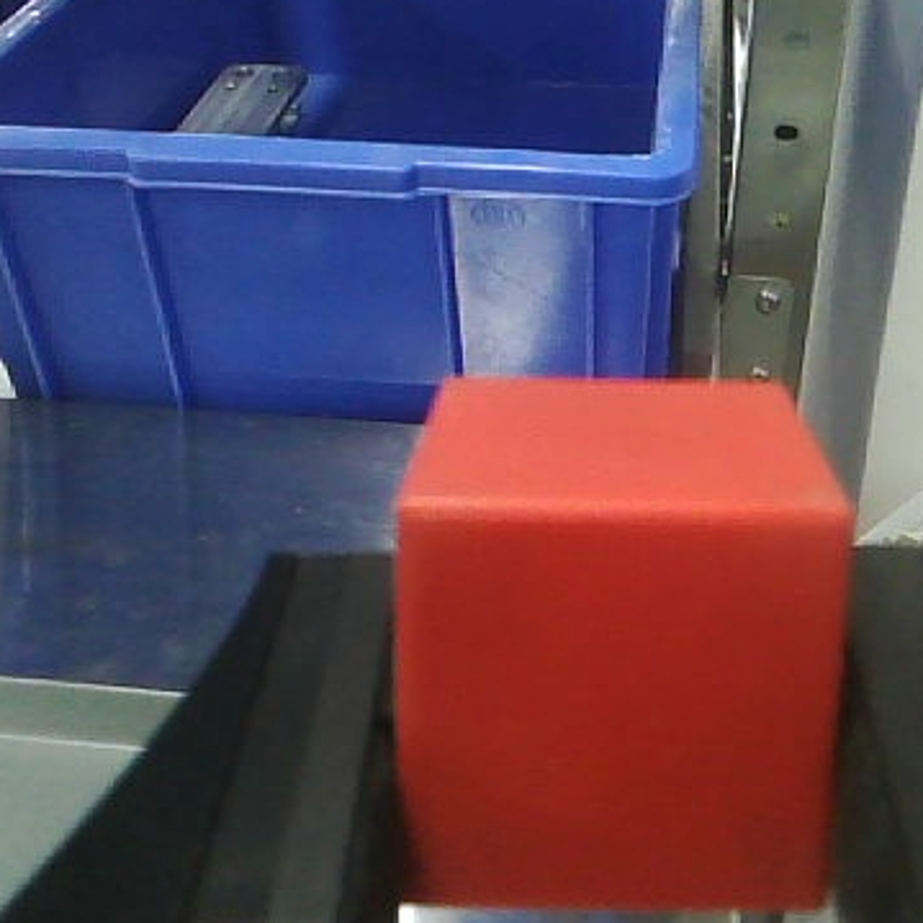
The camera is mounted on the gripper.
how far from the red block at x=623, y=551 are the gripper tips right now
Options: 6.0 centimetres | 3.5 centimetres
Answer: 3.5 centimetres
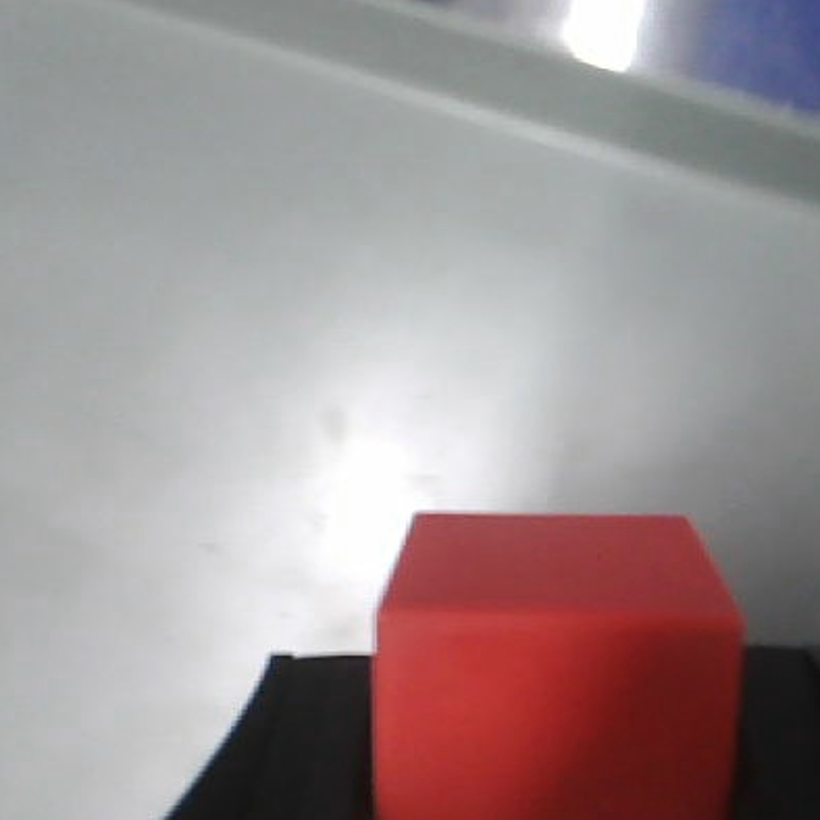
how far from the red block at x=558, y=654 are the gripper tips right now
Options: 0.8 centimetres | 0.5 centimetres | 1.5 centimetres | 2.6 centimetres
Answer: 2.6 centimetres
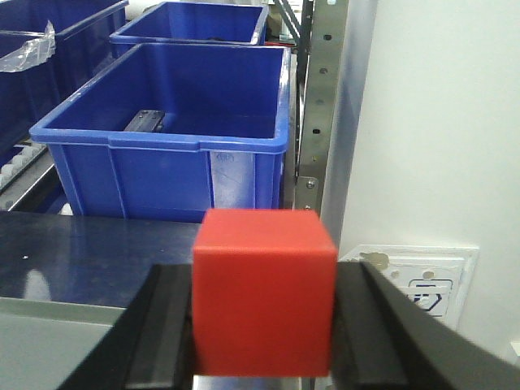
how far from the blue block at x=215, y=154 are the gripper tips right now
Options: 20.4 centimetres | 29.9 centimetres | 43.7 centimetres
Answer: 43.7 centimetres
